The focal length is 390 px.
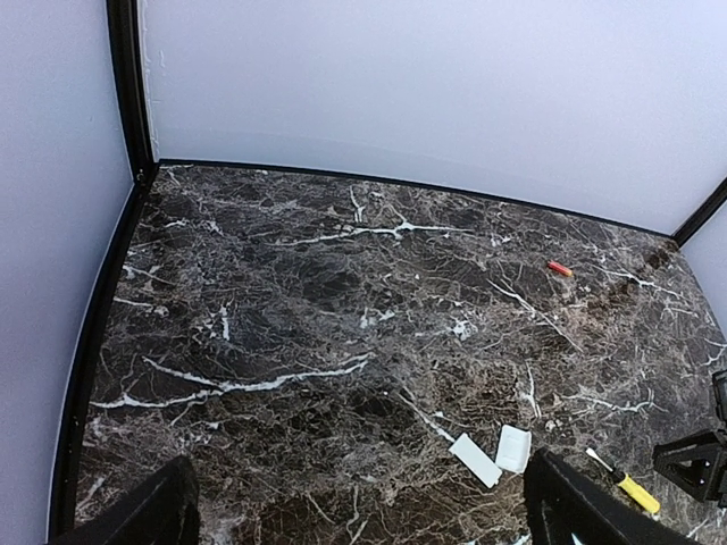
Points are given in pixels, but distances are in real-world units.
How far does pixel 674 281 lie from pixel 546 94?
0.50 meters

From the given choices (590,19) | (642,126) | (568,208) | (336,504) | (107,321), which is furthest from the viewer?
(568,208)

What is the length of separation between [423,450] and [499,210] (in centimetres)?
40.9

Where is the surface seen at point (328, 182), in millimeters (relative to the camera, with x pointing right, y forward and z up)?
(-36, 548, 131)

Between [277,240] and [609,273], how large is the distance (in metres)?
0.55

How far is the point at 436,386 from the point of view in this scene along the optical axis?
1.293 ft

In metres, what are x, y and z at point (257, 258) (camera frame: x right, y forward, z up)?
(-0.112, 0.444, 0.018)

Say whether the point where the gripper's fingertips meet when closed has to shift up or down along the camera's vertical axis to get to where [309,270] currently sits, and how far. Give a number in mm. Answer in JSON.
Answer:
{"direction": "up", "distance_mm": 57}

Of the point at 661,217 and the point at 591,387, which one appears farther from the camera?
the point at 661,217

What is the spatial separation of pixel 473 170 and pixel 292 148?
29.0cm

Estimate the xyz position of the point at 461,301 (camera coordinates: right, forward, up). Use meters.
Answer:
(0.134, 0.470, -0.034)

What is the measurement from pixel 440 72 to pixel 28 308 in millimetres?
542

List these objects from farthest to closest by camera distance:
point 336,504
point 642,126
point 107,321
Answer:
point 642,126 > point 107,321 > point 336,504

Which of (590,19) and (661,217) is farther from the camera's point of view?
(661,217)

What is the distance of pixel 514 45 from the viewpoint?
427 mm

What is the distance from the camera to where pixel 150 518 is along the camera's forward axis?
0.07 meters

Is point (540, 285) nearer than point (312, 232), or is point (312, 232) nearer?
point (312, 232)

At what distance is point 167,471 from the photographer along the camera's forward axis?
0.260 feet

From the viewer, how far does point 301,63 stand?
44.1cm

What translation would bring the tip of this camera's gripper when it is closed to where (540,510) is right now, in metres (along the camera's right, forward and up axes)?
(0.046, -0.012, -0.008)

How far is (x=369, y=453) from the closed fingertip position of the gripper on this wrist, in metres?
0.27

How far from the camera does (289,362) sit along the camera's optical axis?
377 millimetres

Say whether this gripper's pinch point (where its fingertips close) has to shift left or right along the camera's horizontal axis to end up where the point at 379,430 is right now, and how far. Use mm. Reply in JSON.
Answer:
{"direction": "right", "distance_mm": 23}

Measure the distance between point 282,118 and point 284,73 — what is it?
0.235 feet

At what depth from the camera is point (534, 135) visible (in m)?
0.55

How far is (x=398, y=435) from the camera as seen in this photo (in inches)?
13.98

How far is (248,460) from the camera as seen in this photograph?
1.021 feet
